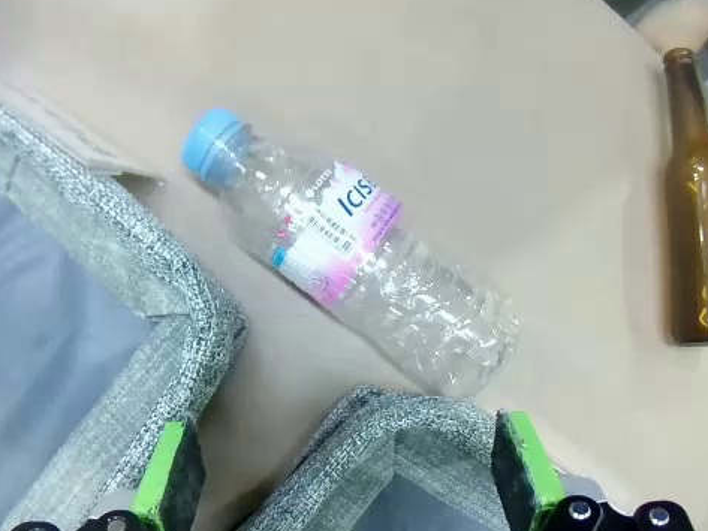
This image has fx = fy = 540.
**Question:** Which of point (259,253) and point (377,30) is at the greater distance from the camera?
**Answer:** point (377,30)

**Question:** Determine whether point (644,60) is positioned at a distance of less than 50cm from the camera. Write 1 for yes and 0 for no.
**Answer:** 1

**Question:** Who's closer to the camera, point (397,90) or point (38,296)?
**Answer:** point (38,296)

